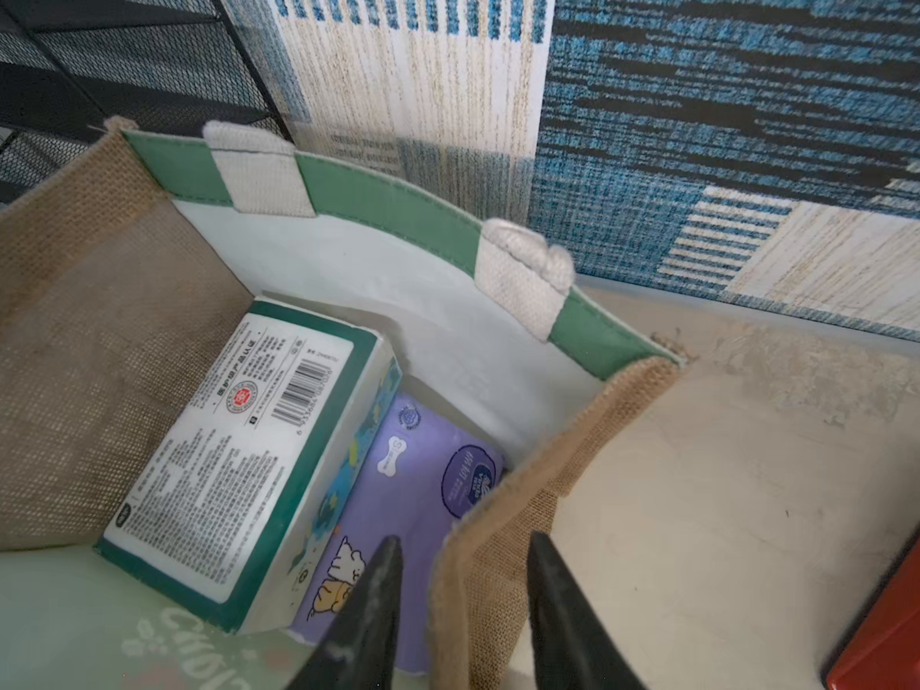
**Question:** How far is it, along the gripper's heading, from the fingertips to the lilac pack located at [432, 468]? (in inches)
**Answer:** 5.1

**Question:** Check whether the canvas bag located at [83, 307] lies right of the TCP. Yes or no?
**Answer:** no

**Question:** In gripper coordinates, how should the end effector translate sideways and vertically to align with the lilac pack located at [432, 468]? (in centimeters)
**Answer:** left: 2.3, down: 9.3

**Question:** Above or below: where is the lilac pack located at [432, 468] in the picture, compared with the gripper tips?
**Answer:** above

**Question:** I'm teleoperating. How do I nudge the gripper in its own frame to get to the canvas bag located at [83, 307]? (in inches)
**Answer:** left: 6.8, up: 0.9, forward: 3.9

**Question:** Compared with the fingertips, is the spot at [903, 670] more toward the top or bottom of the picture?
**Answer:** bottom

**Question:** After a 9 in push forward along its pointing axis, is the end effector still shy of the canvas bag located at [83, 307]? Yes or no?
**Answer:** no

